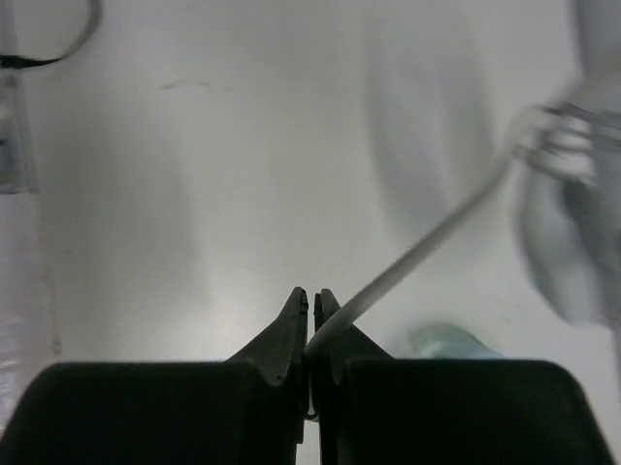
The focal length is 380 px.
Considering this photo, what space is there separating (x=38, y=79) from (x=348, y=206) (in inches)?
11.67

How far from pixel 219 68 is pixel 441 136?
26.3cm

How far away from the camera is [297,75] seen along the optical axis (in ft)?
1.281

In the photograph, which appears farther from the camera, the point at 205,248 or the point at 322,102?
the point at 322,102

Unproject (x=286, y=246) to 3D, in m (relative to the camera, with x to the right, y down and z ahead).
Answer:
(-0.028, 0.011, 0.382)

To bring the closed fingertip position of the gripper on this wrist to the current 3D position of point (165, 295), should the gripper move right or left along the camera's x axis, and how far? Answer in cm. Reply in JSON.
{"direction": "left", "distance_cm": 13.1}

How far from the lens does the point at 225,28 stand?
364 millimetres

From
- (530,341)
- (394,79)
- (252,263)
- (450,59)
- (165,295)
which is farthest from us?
(530,341)

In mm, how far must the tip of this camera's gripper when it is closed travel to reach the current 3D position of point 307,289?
242

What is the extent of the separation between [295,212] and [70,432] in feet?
1.176

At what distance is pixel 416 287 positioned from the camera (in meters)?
0.439

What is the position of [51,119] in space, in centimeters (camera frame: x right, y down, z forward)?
(-21.6, -9.5, 31.0)

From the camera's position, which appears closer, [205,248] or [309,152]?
[205,248]

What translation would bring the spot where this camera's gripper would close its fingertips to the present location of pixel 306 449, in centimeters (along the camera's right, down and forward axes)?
(0.0, 1.8, -7.6)

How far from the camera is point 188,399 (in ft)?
0.103

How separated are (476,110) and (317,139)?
0.739ft

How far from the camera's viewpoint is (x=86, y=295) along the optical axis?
31.6cm

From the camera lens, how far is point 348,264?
40.7cm

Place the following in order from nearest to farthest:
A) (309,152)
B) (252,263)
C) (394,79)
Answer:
(252,263) < (309,152) < (394,79)

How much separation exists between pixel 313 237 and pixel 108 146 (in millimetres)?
205

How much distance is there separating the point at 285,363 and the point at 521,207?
0.514 metres

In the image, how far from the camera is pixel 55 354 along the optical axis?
0.304 m

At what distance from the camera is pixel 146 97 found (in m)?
0.337

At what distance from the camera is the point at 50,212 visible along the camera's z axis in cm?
30.8

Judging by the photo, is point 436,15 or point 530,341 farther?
point 530,341

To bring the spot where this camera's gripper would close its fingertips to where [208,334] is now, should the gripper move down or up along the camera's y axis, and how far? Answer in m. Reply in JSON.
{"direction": "down", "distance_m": 0.069}

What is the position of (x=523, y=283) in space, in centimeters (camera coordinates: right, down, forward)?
(27.6, 6.4, 50.2)
